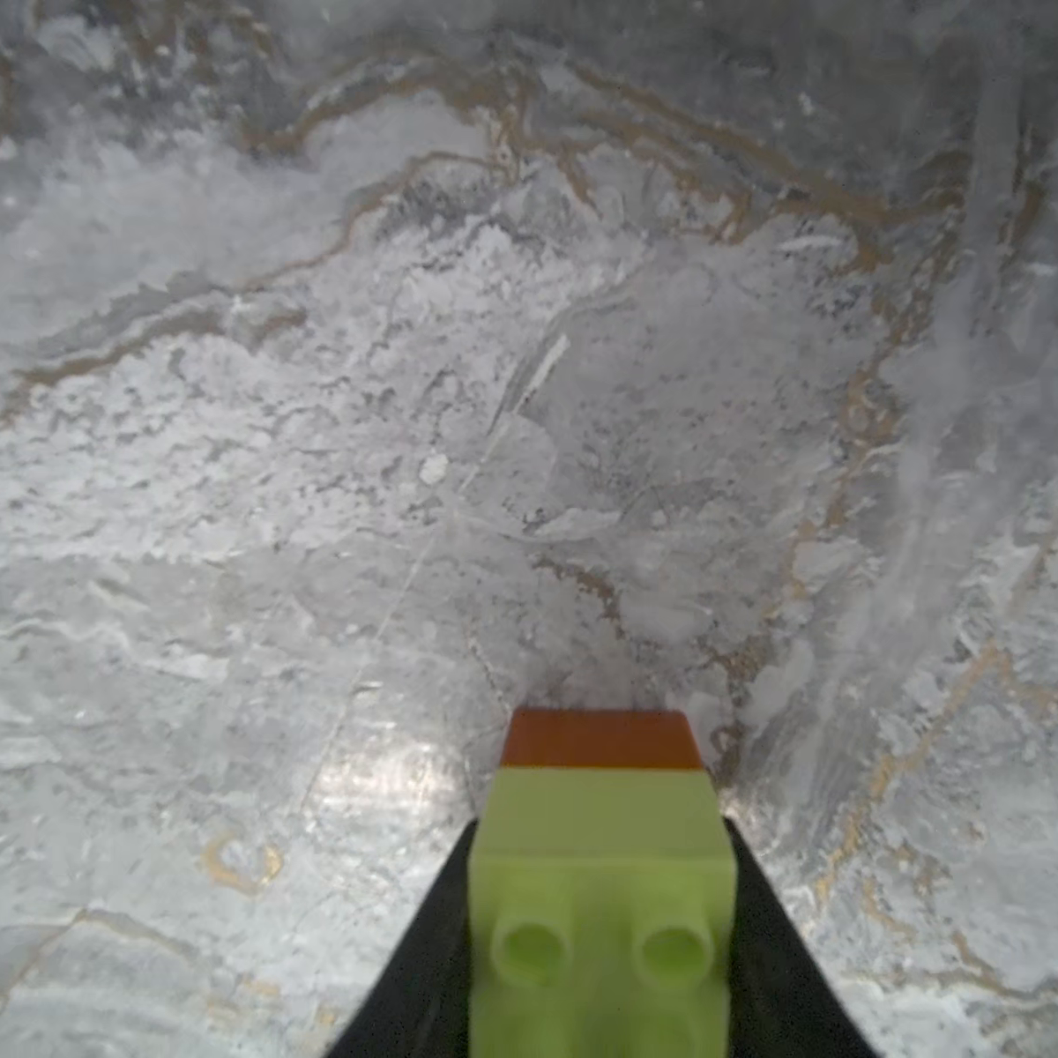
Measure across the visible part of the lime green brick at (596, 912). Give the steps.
Real span ≈ 3.2 cm
Endpoints: (470, 912), (733, 912)
Span in pixels = 733 - 470 = 263 px
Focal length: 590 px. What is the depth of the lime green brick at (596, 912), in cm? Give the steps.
Depth = focal length · real span / span in pixels = 590 · 3.2 / 263 = 7.2 cm
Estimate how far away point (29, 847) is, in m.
0.10
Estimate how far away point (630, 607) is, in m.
0.09
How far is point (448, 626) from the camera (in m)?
0.09
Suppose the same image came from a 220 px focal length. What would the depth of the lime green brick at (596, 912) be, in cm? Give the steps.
Depth = focal length · real span / span in pixels = 220 · 3.2 / 263 = 2.7 cm
